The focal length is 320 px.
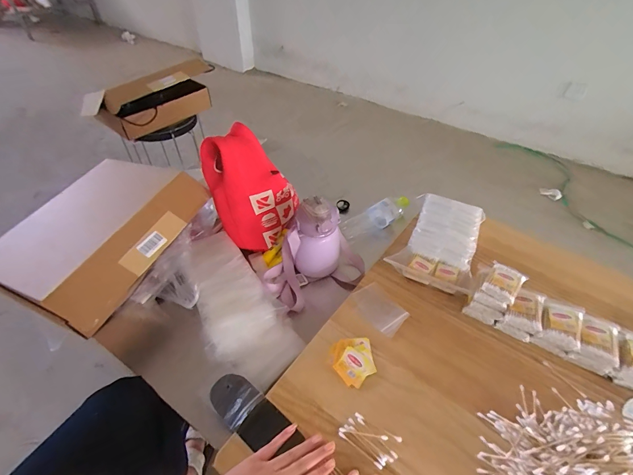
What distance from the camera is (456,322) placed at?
2.000ft

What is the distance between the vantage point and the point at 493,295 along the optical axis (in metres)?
0.594

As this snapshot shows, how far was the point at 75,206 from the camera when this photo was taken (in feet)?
2.290

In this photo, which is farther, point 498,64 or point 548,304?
point 498,64

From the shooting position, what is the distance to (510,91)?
2.106 metres

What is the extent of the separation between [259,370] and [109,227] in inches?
19.10

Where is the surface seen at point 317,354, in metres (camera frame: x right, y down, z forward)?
(0.001, 0.204, 0.567)

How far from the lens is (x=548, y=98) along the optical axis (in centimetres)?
198.1

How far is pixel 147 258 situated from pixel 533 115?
94.39 inches

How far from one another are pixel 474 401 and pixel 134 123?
1.186 m

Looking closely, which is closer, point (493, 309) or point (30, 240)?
point (493, 309)

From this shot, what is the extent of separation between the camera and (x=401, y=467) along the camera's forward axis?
1.492 ft

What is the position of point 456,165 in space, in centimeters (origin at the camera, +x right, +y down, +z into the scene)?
(90.1, -46.6, 209.0)

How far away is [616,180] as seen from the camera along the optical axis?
71.96 inches

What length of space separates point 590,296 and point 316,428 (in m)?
0.646

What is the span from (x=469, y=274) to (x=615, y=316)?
1.080 ft

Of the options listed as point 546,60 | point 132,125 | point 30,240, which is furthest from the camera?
point 546,60

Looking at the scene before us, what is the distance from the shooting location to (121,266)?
57.7 centimetres

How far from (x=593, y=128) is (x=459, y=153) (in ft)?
2.593

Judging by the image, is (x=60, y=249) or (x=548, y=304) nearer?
(x=548, y=304)

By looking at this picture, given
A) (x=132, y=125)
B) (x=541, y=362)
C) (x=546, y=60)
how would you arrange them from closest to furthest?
(x=541, y=362)
(x=132, y=125)
(x=546, y=60)

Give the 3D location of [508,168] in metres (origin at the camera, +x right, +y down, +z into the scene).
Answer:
(1.132, -0.406, 1.912)

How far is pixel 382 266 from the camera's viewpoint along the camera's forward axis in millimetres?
692
